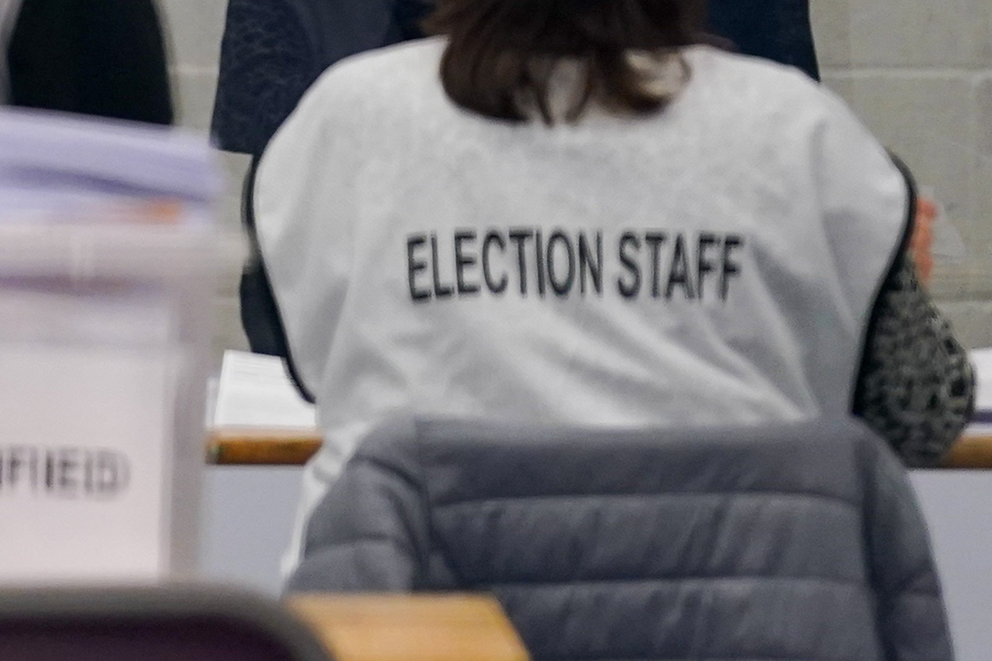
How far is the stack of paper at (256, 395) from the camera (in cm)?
1330.7
